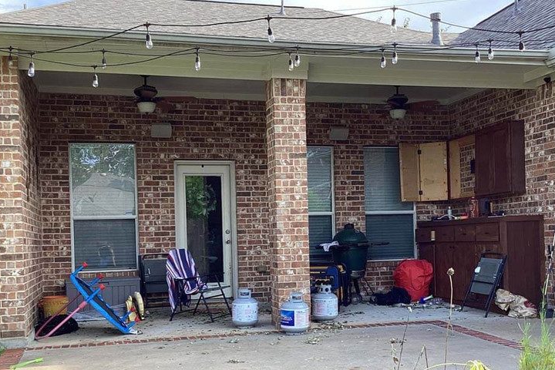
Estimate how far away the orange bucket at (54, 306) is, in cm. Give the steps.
Opposite edges: (40, 304), (67, 304)
Physical size ≈ 30.7 cm
Size in the image = 67 − 40 = 27 px
Focal length ≈ 650 px
Distance from the camera = focal length × physical size / size in the image = 650 × 30.7 / 27 = 739.1 cm
